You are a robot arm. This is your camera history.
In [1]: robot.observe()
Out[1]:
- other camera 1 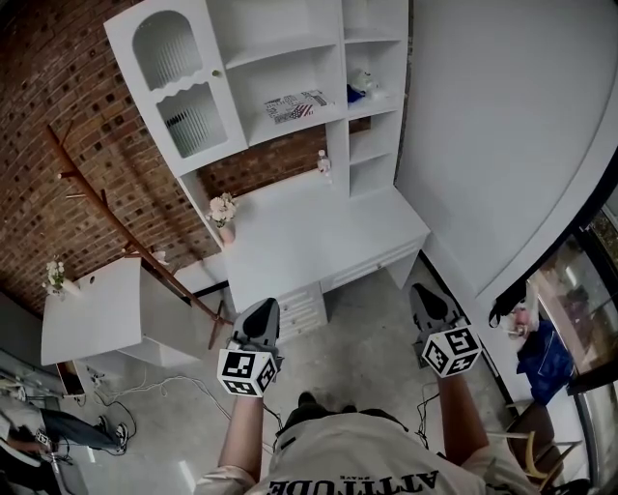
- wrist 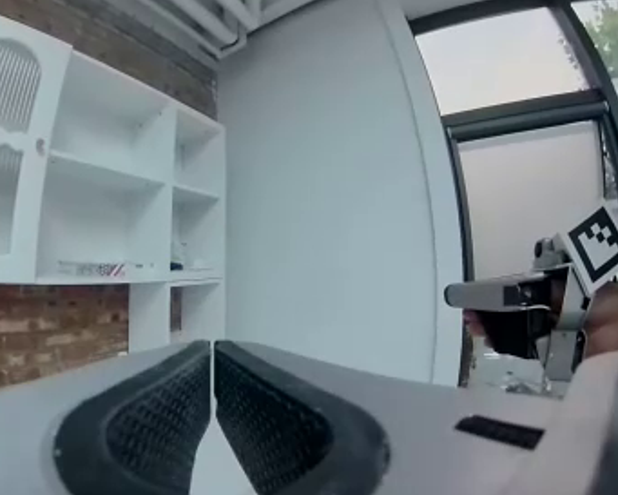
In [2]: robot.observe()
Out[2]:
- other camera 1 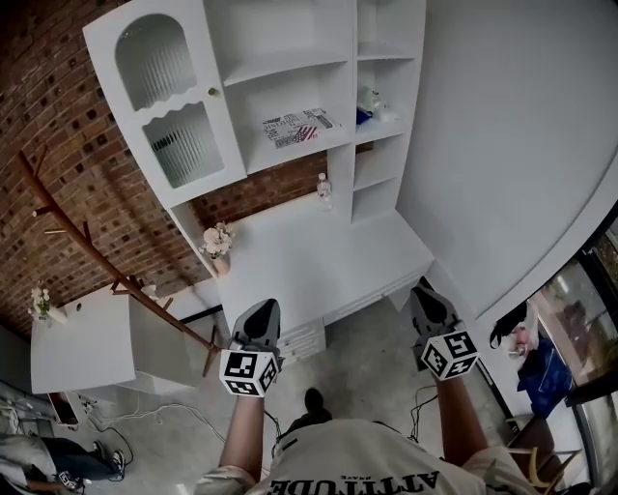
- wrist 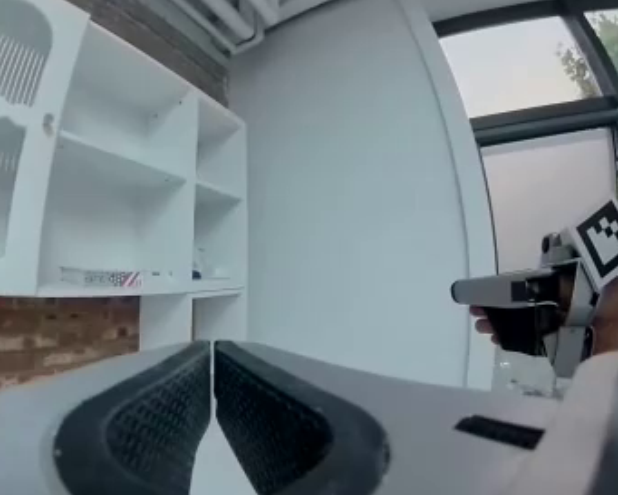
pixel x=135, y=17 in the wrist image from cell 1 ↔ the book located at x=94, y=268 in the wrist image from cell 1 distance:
135 centimeters.
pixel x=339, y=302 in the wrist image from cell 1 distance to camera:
121 centimeters.
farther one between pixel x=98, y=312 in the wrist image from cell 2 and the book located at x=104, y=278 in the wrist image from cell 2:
Pixel x=98, y=312 in the wrist image from cell 2.
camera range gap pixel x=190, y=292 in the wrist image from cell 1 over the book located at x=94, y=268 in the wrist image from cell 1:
49 centimeters.
